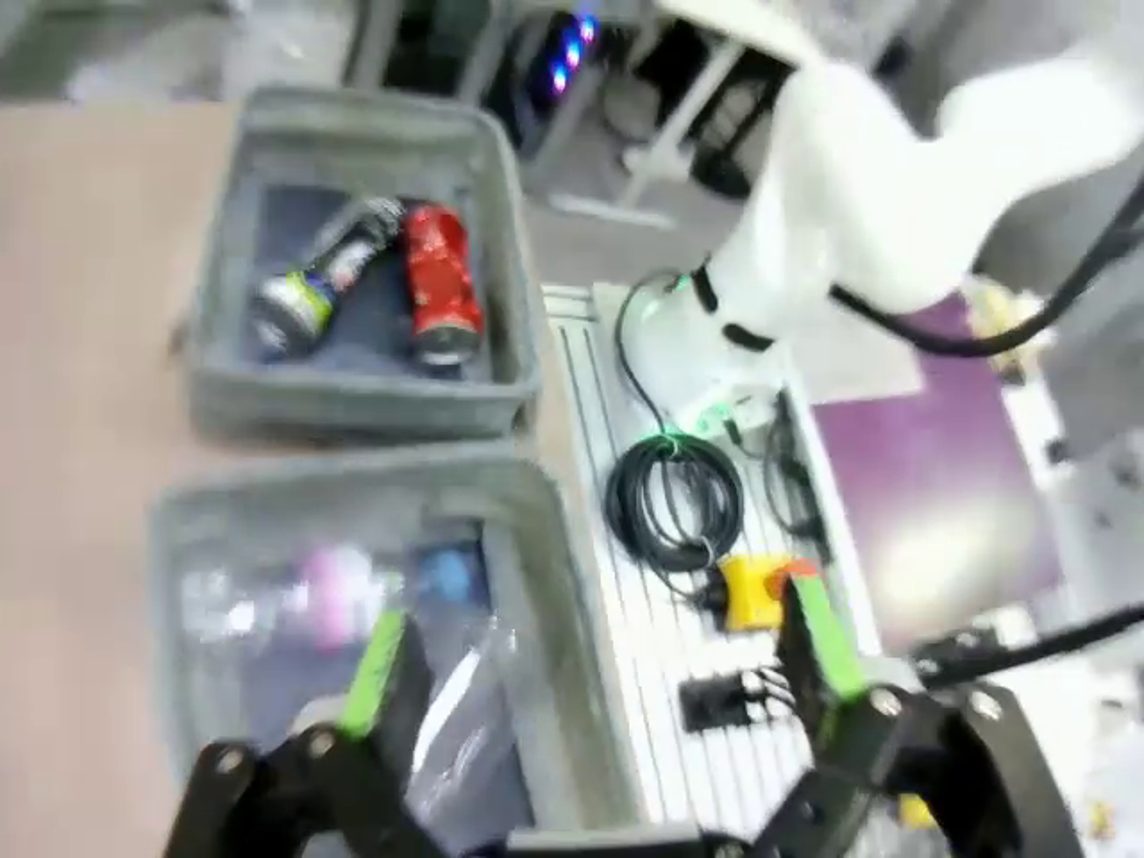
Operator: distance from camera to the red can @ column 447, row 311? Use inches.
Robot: 17.4 in
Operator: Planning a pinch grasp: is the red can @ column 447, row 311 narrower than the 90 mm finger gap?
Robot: yes
